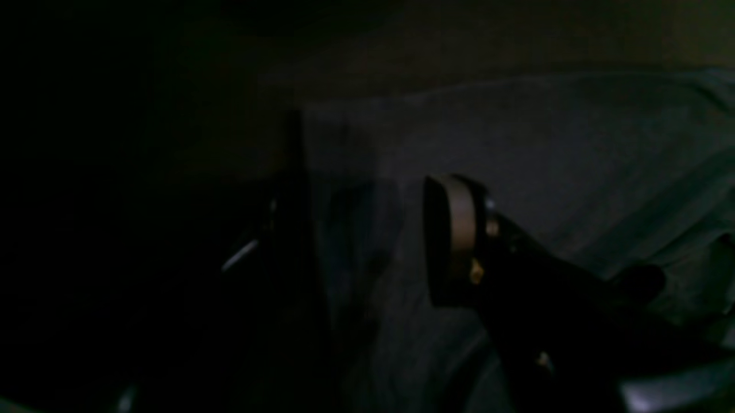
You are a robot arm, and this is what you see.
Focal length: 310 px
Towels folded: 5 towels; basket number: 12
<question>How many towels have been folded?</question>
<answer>5 towels have been folded.</answer>
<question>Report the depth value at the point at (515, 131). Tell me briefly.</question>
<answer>The camera is 154 mm from the point at (515, 131).</answer>
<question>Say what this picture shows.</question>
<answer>A very dim view of a dark grey cloth lying on a dark surface, with black shapes in front of it.</answer>
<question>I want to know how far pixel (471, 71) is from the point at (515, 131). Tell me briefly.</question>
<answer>Estimated: 40 mm.</answer>
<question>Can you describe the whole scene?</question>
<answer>The scene is very dark, with a greyish piece of fabric spread over a dark brownish surface. Black shapes with a few faint highlights, which may be parts of a gripper, show in the lower part of the view. The left side is almost completely black.</answer>
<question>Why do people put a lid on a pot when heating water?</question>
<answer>A lid keeps the heat in, so the water boils sooner.</answer>
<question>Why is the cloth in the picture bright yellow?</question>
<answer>It isn't yellow; it looks dark grey.</answer>
